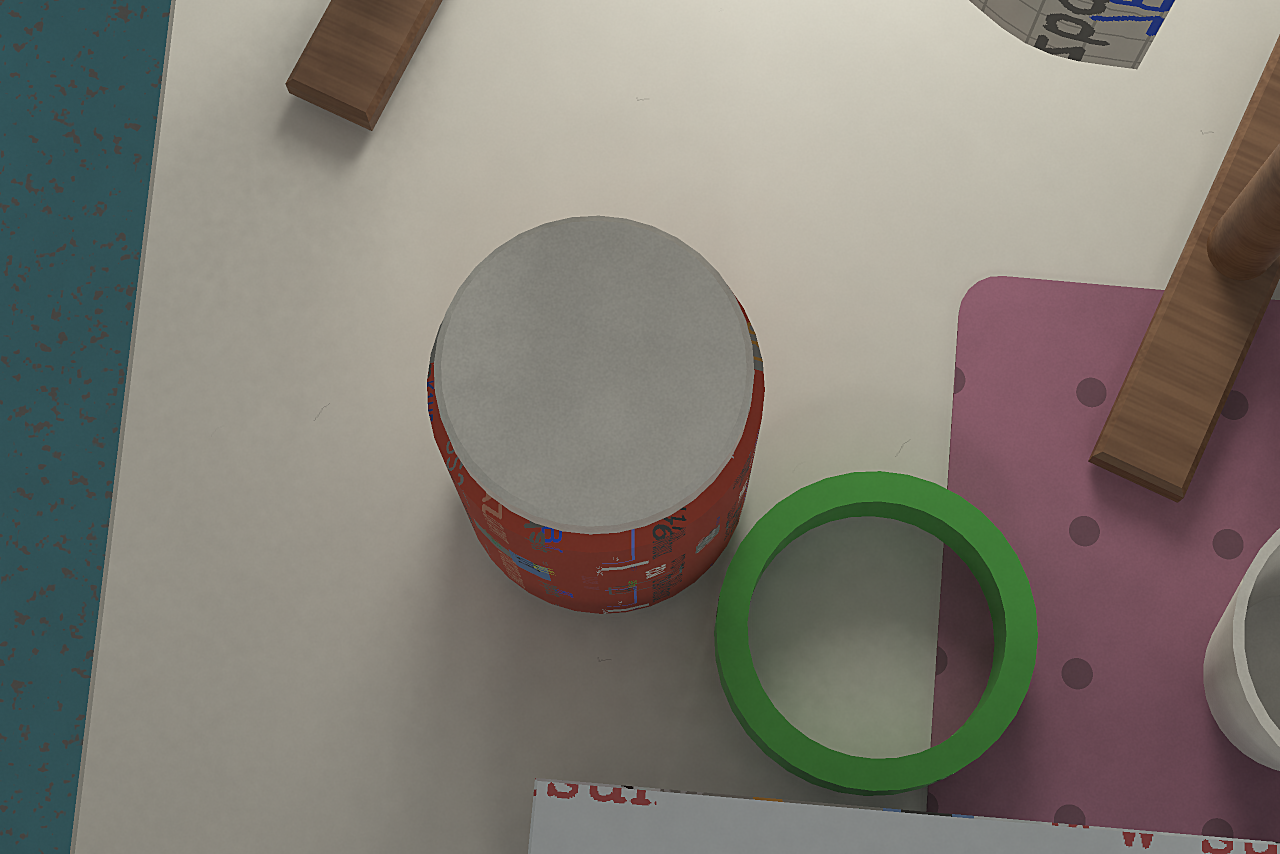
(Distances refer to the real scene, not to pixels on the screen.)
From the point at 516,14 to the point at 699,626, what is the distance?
209 millimetres

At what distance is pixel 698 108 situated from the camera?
28.57 inches

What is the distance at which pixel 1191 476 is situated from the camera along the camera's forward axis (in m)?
0.69

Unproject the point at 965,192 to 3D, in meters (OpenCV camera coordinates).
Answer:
(0.104, -0.075, 0.719)

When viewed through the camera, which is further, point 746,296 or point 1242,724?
point 746,296

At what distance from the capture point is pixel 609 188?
720 mm

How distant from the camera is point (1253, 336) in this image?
695 mm

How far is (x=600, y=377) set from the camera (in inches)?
22.26

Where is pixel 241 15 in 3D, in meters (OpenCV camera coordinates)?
(-0.130, -0.134, 0.734)

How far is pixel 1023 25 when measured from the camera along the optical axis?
580mm

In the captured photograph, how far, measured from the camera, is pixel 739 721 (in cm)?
67.7

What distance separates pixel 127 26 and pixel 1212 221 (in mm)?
883

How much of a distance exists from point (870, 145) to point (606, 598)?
0.18 metres

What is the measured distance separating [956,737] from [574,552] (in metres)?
0.14

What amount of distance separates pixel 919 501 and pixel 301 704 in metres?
0.20

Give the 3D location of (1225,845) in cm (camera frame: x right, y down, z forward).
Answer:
(15.5, 11.1, 59.6)

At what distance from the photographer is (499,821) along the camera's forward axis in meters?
0.68

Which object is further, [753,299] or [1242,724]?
[753,299]

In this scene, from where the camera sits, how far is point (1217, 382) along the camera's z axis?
2.263 ft
